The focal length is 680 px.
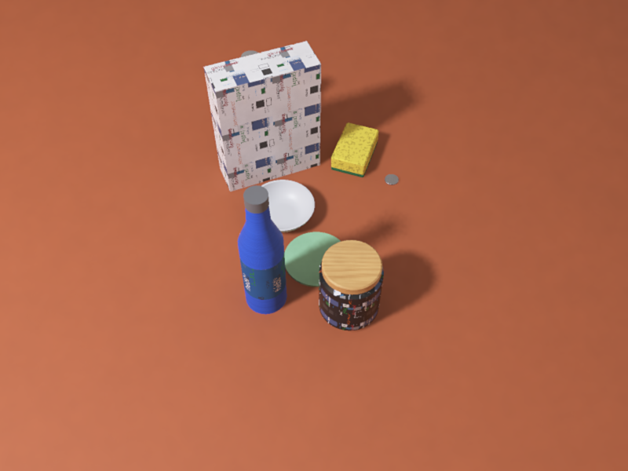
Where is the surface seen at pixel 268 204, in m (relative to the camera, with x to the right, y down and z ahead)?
(-0.055, -0.037, 0.820)

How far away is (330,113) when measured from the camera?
4.034 ft

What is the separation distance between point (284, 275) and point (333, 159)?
26.9 cm

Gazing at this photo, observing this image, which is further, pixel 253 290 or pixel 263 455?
pixel 253 290

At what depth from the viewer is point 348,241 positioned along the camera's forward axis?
92.3 centimetres

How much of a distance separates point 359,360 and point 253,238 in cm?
23.4

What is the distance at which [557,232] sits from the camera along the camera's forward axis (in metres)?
1.070

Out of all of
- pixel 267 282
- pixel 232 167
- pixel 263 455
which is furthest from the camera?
pixel 232 167

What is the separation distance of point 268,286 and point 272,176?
26.5cm

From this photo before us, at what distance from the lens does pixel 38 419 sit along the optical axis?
0.887m

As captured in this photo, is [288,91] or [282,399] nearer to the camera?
[282,399]

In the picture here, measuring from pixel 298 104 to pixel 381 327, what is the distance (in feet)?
1.160

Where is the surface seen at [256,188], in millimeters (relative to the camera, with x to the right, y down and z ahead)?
(-69, -56, 819)

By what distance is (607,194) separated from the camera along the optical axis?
1.117 m

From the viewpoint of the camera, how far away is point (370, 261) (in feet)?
2.962

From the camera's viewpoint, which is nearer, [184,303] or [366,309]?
[366,309]

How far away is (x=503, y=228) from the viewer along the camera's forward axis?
107.4 centimetres

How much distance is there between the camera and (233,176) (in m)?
1.092

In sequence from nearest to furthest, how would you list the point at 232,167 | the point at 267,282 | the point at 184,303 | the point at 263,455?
the point at 263,455
the point at 267,282
the point at 184,303
the point at 232,167

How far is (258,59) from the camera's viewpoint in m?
0.986

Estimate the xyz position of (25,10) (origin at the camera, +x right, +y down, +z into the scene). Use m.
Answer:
(-0.597, -0.466, 1.410)

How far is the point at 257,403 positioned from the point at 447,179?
49.4cm

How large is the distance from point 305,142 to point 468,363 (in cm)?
42.8
